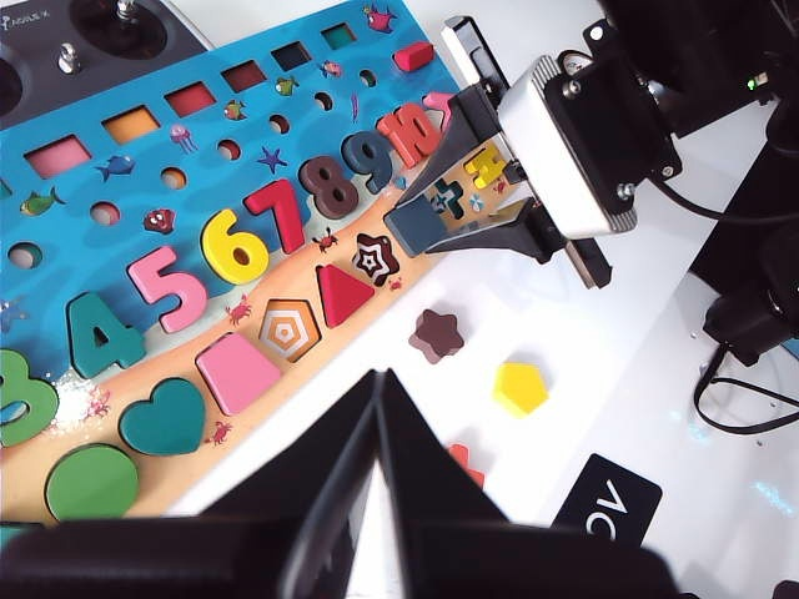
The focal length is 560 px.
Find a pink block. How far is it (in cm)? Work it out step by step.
Location: (237, 373)
Endpoints: (212, 345), (256, 397)
Size in pixels = sqrt((256 - 212)^2 + (397 - 345)^2) = 68 px
Actual size ≈ 3.7 cm
Depth = focal length * actual size / size in pixels = 560 * 3.7 / 68 = 30.5 cm
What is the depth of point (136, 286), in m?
0.29
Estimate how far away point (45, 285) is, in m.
0.27
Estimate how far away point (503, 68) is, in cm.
58.5
